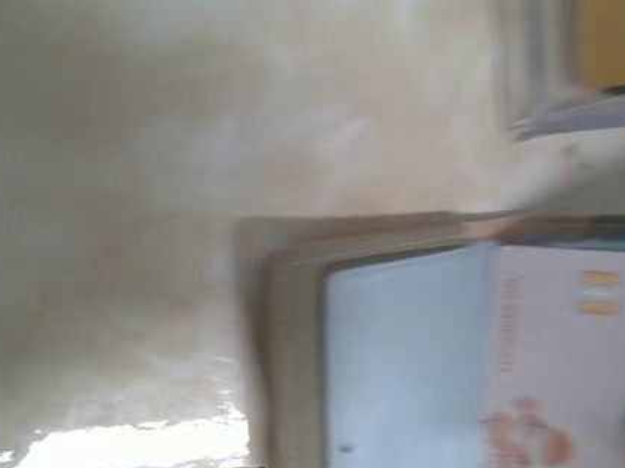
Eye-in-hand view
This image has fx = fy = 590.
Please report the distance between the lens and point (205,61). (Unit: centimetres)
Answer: 12.1 centimetres
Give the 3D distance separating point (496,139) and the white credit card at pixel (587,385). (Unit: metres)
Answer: 0.071 metres
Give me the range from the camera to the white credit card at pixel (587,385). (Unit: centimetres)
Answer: 15.2 centimetres
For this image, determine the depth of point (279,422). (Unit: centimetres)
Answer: 13.7 centimetres
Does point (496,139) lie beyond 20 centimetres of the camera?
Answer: nope
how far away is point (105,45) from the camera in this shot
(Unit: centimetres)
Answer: 11.2 centimetres
